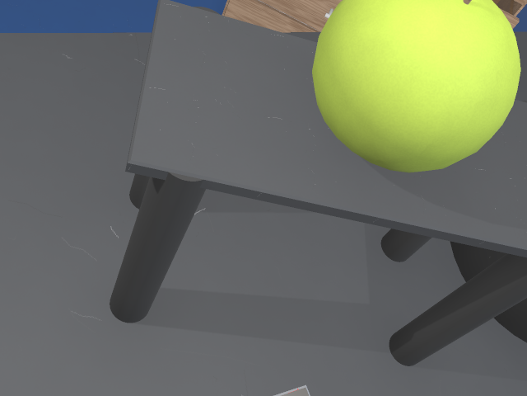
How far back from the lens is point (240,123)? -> about 0.270 m
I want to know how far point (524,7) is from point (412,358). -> about 2.346 m
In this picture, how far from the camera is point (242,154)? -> about 0.261 m
